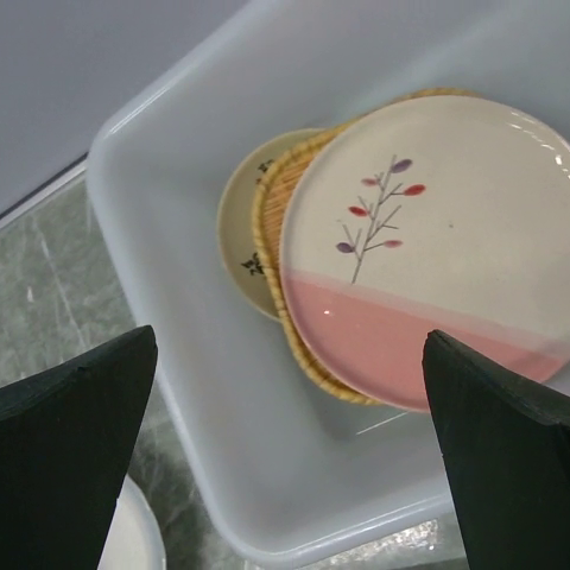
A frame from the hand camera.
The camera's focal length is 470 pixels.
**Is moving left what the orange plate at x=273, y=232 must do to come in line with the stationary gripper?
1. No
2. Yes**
1

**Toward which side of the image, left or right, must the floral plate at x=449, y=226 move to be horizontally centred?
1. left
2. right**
1

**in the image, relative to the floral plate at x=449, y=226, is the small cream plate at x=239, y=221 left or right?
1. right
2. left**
2

